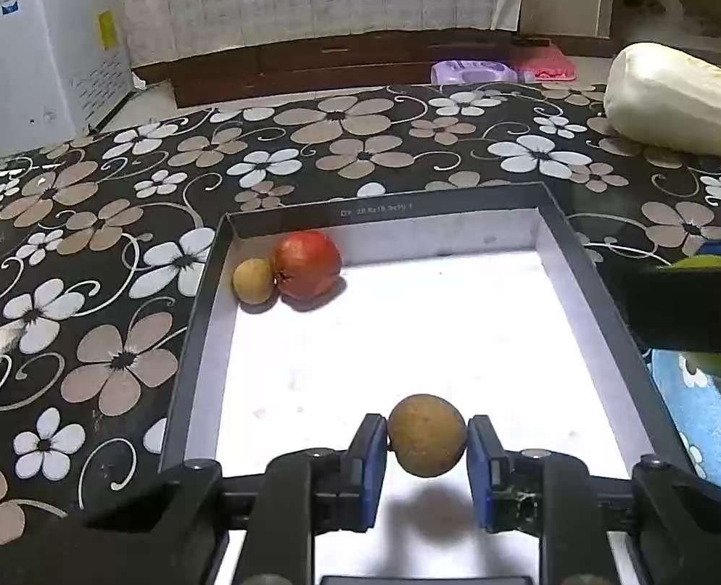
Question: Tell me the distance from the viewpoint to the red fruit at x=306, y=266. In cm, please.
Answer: 26.2 cm

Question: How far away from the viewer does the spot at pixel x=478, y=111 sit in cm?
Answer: 44.8 cm

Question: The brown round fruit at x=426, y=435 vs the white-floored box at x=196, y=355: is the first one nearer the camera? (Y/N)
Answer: Y

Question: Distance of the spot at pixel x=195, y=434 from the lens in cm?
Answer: 20.1 cm

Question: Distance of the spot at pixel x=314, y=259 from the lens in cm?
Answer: 26.3 cm

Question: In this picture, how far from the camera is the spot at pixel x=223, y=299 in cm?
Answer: 25.9 cm

